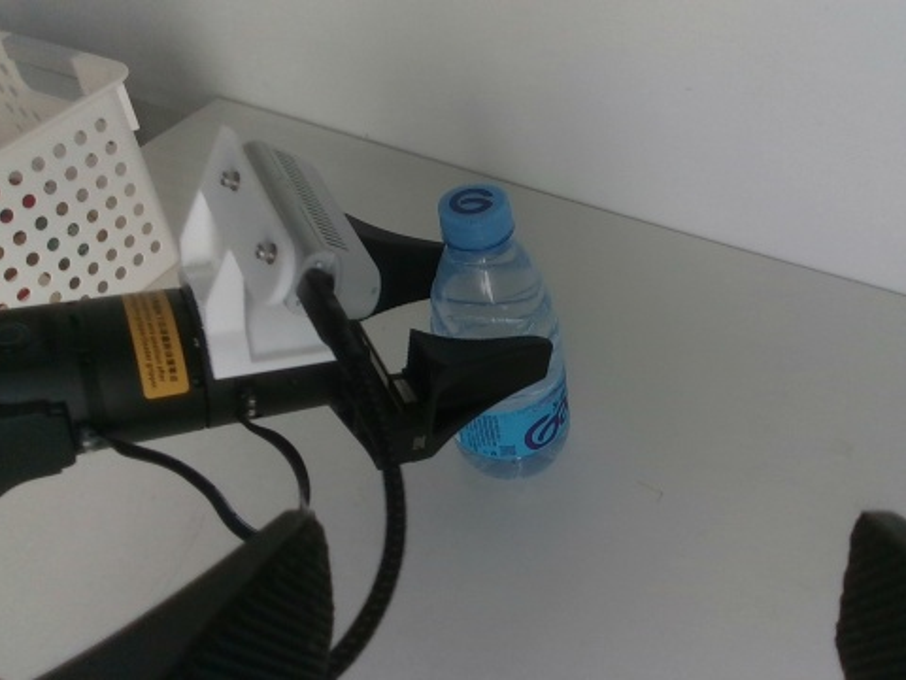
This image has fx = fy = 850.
Q1. For my lab report, what is the width of the blue ribbed cap? Tell me briefly.
A1. Around 0.03 m across.

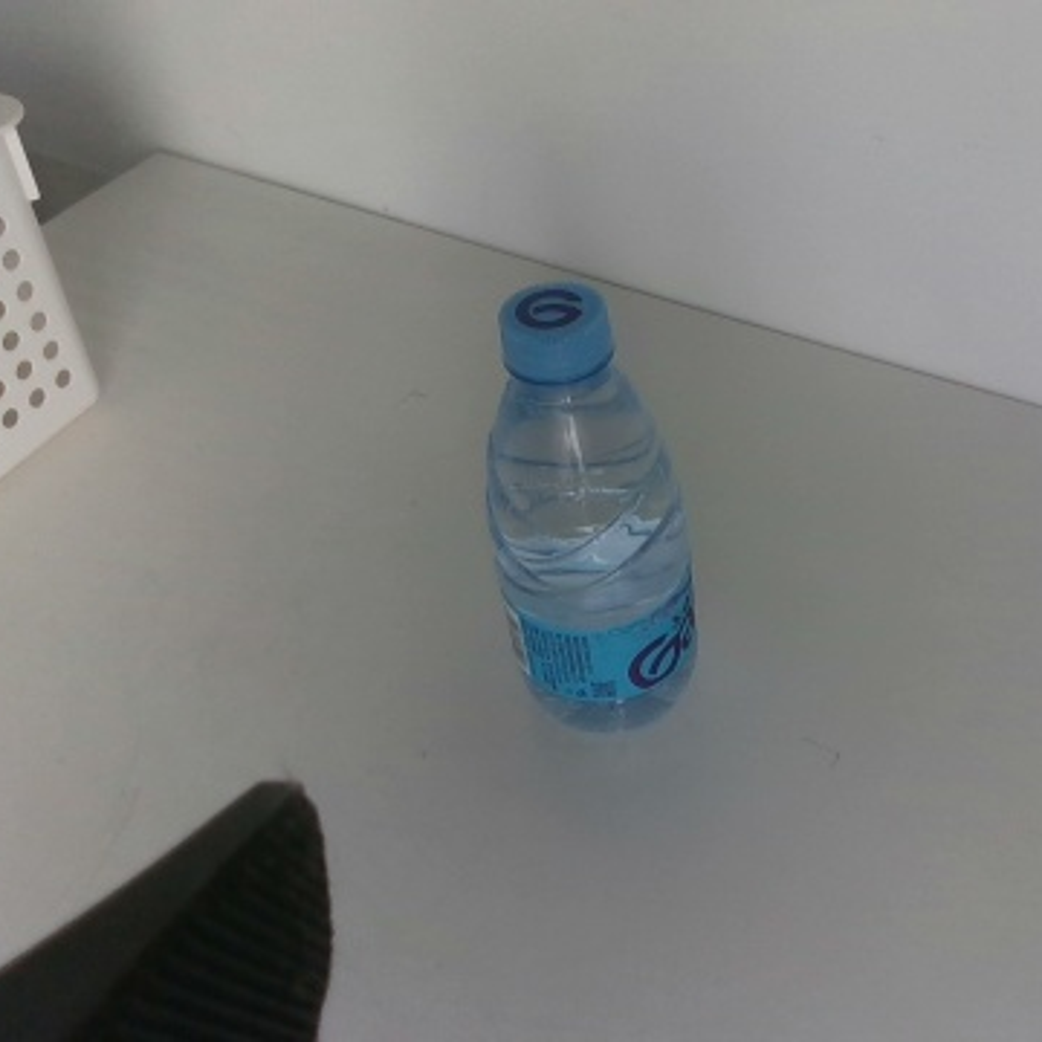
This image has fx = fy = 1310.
Q2. For my lab report, what is the width of the bottle? Tell me briefly.
A2. Around 0.06 m across.

